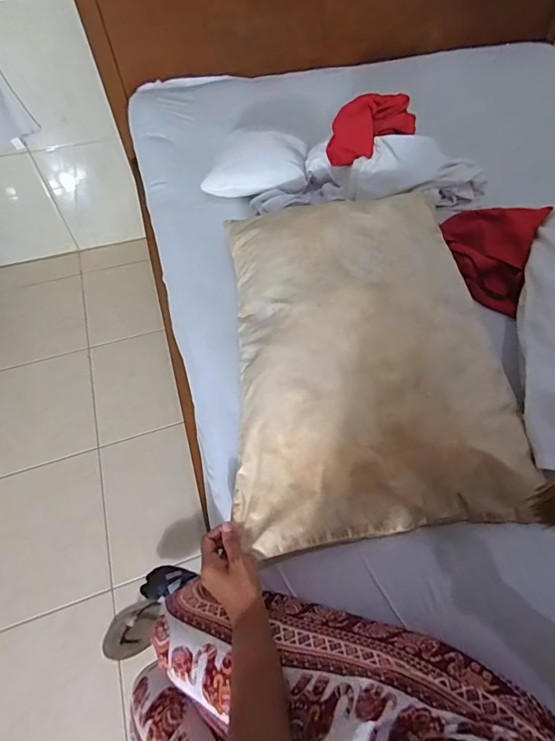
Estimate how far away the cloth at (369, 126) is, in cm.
99.3
